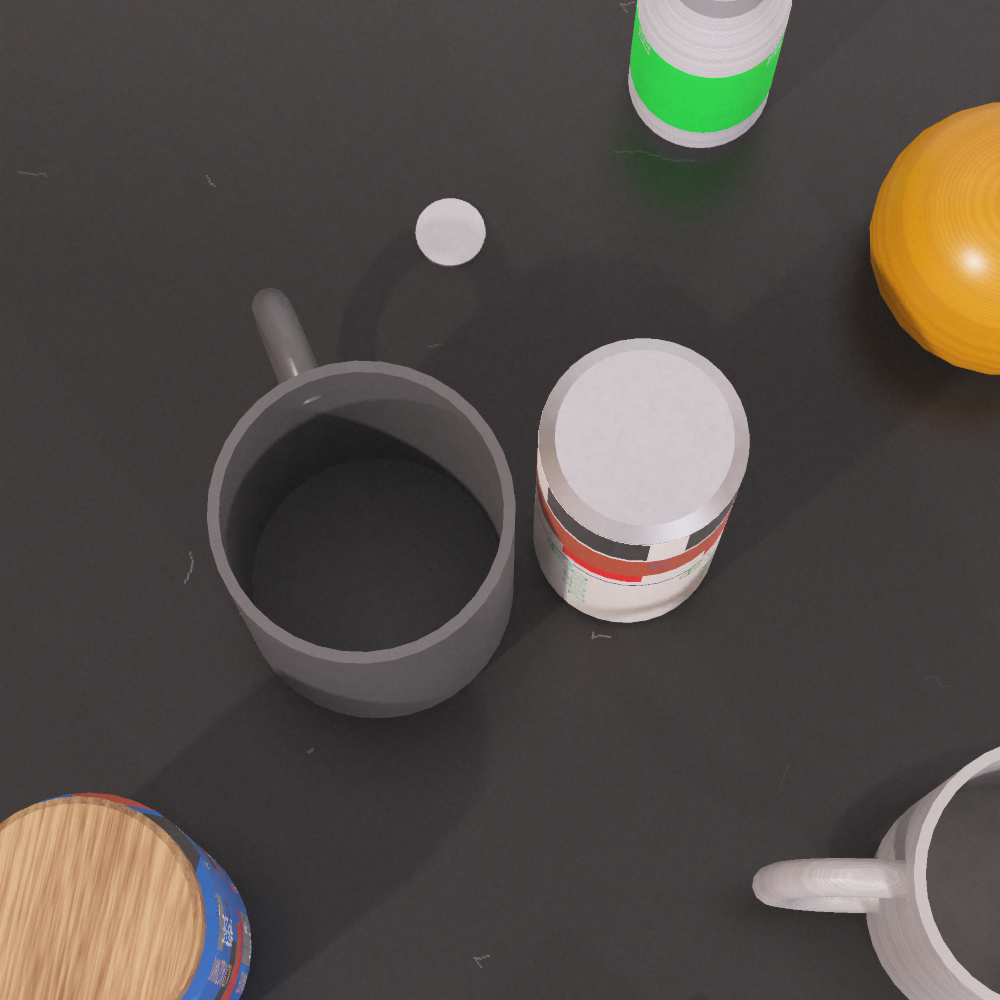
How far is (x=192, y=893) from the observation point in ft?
2.48

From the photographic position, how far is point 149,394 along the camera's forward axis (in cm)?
91.0

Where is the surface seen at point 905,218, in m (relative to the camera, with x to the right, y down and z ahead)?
(0.113, -0.079, 0.860)

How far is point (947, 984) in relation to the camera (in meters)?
0.79

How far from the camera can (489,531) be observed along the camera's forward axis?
0.90 meters

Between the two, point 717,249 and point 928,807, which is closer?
point 928,807

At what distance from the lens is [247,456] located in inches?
32.08

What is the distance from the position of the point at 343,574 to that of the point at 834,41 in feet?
0.72

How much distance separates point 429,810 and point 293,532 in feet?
0.29

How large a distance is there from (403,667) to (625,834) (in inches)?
4.62

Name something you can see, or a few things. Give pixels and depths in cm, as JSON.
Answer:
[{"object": "coin", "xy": [450, 232], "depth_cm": 91.7}]

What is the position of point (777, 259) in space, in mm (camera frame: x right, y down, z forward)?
(83, -72, 918)

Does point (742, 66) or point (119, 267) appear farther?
point (119, 267)

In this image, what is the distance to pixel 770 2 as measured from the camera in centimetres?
84.1

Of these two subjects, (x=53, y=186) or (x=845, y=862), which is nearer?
(x=845, y=862)

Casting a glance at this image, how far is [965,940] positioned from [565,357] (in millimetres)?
205

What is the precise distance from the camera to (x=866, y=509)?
0.90 meters

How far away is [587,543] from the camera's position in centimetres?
78.9
